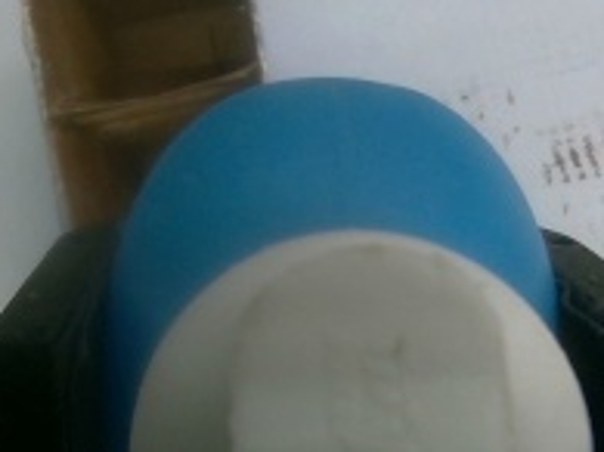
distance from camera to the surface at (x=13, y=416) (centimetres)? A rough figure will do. ~7 centimetres
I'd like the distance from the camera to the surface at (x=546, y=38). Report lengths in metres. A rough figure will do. ~0.48 metres
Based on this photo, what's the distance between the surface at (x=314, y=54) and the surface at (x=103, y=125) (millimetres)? ~181 millimetres
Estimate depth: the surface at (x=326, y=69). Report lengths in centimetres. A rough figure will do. ~47 centimetres
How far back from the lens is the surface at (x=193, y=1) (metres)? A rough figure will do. ~0.44 metres
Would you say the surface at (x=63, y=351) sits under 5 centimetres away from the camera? no
